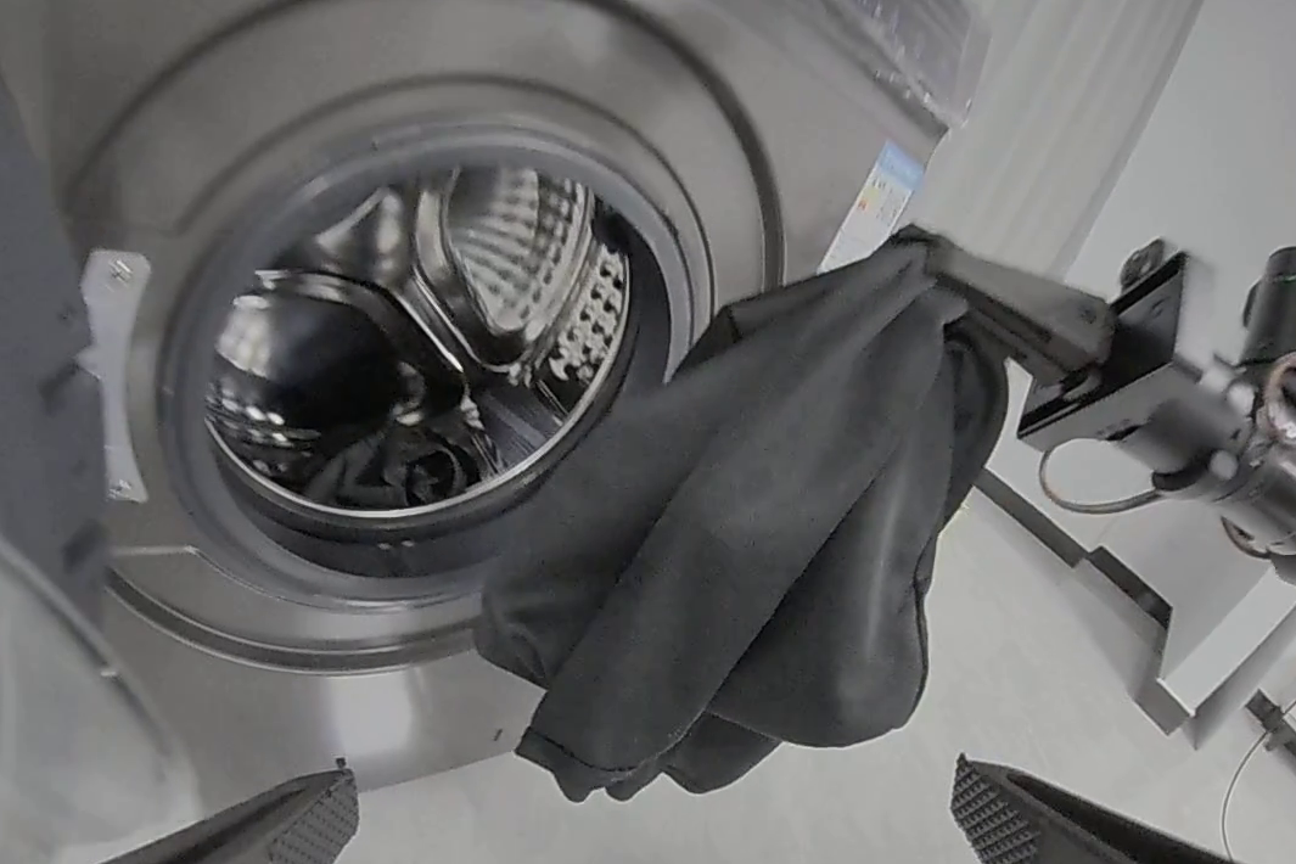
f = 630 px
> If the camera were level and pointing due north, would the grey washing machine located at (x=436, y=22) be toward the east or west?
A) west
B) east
A
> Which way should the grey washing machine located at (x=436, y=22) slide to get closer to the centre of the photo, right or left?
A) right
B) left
A
